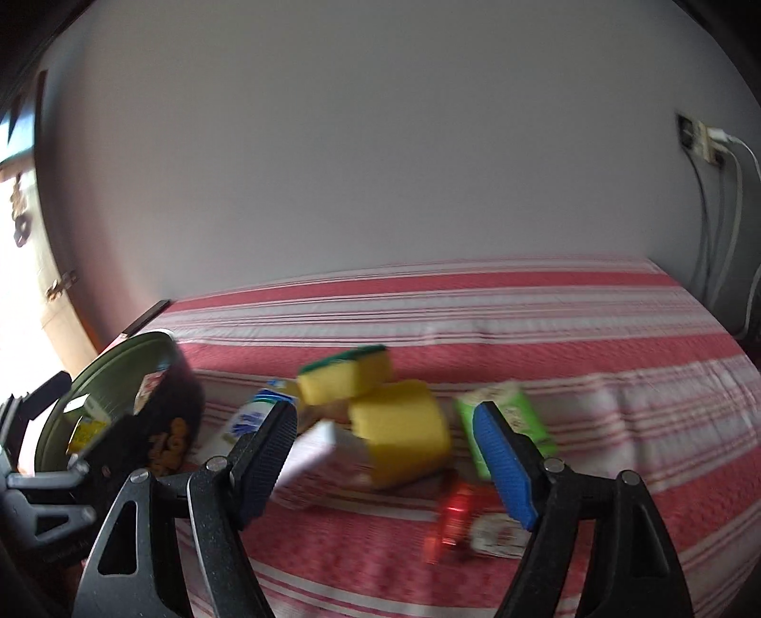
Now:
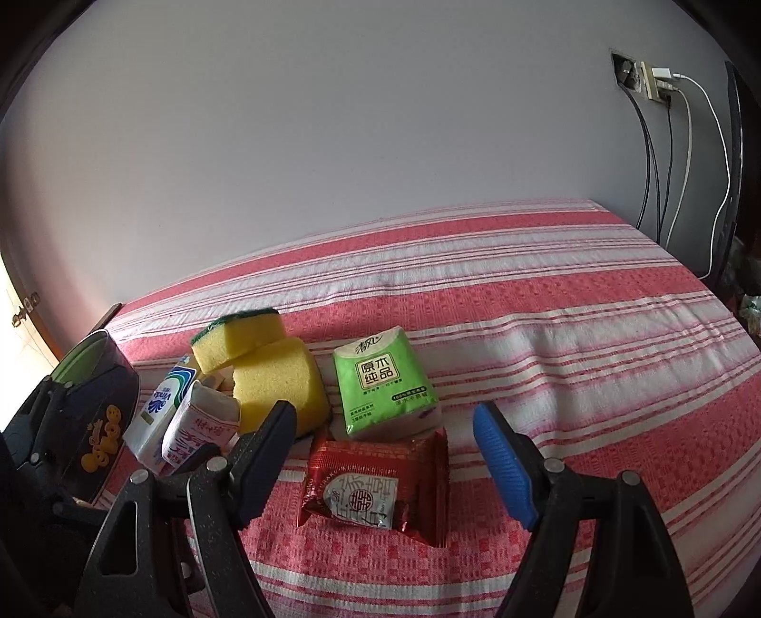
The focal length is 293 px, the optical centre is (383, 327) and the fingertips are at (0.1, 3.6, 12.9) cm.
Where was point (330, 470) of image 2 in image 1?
[474, 511]
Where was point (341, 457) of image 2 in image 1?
[483, 499]
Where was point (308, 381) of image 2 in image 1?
[440, 426]
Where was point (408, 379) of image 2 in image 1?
[536, 432]
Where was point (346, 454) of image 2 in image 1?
[488, 497]
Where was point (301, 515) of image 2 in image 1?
[436, 552]
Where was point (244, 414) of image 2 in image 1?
[375, 456]
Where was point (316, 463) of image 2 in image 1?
[457, 505]
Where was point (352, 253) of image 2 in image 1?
[441, 293]
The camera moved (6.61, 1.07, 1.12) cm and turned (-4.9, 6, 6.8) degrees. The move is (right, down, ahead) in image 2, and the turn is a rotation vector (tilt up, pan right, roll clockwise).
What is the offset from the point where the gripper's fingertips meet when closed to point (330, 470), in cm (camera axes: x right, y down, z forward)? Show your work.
Same point in image 1: (474, 511)
Lens distortion: too large to triangulate
Depth ≈ 11.3 cm
Right of the camera ≈ -2.3 cm
Down from the camera ≈ 6.1 cm
Offset = (right, down, depth) − fingertips = (-2.3, 6.1, 11.3) − (0.1, 3.6, 12.9) = (-2.4, 2.5, -1.6) cm
Between the fingers? no
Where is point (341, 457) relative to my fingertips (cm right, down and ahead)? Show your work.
Same point in image 1: (483, 499)
Lens distortion: too large to triangulate
Depth ≈ 11.7 cm
Right of the camera ≈ -1.8 cm
Down from the camera ≈ 5.6 cm
Offset = (right, down, depth) − fingertips = (-1.8, 5.6, 11.7) − (0.1, 3.6, 12.9) = (-1.9, 2.0, -1.2) cm
Between the fingers? maybe
